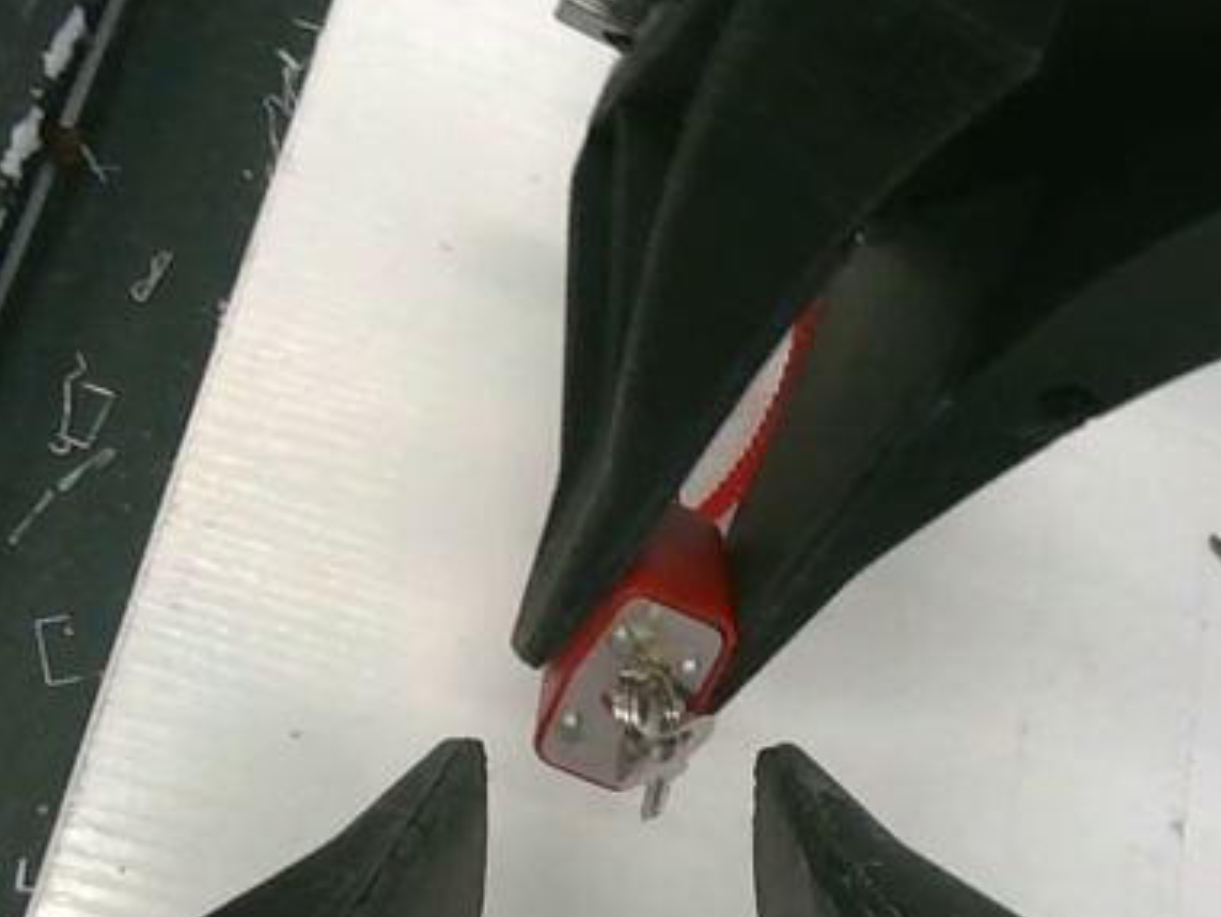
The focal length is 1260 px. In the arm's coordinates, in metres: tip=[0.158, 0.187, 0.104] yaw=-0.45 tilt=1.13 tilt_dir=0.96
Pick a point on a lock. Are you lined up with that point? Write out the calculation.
Lock: at (629, 668)
Going straight down, the gripper lands at: (556, 797)
Gap right in the picture ≈ 0.007 m
Gap up in the picture ≈ 0.016 m
Picture right, in the arm's axes = (cos(yaw), sin(yaw)) = (cos(-0.45), sin(-0.45)) = (0.900, -0.435)
Picture up, in the arm's axes = (-sin(yaw), cos(yaw)) = (0.435, 0.900)
Move = gap right * picture right + gap up * picture up = 0.007 * (0.900, -0.435) + 0.016 * (0.435, 0.900) = (0.013, 0.011) m
Target = tip + move = (0.158, 0.187) + (0.013, 0.011) = (0.171, 0.198) m
Length of the move = sqrt(0.013^2 + 0.011^2) = 0.017 m
Lined up (within 0.02 m)? 0.017 < 0.02, so yes
